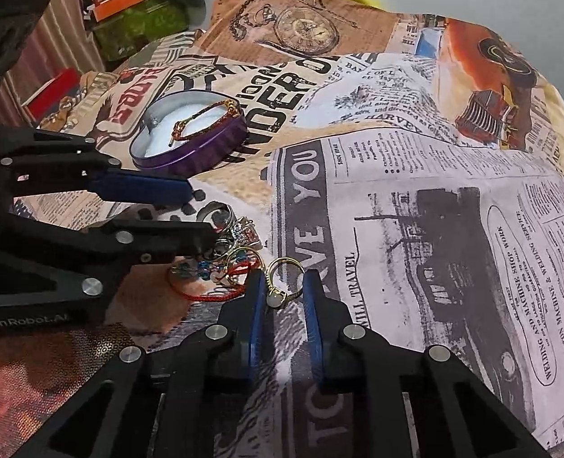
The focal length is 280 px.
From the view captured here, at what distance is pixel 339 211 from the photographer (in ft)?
0.508

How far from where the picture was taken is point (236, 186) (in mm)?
160

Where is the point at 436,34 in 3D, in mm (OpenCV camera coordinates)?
(359, -437, 448)

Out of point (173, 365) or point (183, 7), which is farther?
point (183, 7)

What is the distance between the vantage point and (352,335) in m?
0.079

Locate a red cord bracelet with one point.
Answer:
(221, 268)

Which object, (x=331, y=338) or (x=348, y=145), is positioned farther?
(x=348, y=145)

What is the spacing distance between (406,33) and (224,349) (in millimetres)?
705

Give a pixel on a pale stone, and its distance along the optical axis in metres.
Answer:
(284, 280), 0.128 metres

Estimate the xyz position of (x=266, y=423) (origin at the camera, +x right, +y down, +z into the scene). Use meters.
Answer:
(-0.005, 0.072, 0.085)

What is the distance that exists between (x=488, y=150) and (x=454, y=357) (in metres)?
0.226

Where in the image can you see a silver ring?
[215, 211]

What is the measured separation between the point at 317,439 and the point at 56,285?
102mm

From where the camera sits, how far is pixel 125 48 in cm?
116.7

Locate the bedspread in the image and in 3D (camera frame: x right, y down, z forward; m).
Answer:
[446,205], at (0.107, -0.013, 0.158)

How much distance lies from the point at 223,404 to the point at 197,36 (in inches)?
42.77

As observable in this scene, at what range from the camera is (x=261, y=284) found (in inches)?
4.34

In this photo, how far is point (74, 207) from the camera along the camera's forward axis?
0.202 meters

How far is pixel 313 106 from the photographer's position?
244 mm

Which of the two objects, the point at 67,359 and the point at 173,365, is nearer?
the point at 173,365

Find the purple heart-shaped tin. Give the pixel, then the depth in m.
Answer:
[208, 150], 0.209 m

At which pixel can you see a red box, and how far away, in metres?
(53, 87), 0.769 metres

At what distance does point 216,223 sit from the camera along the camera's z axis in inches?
5.89
